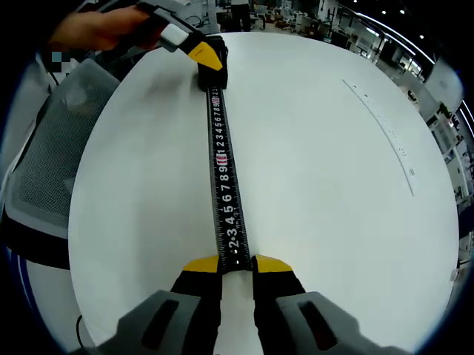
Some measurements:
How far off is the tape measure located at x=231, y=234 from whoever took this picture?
118 millimeters.
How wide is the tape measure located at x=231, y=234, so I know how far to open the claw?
23 millimeters.
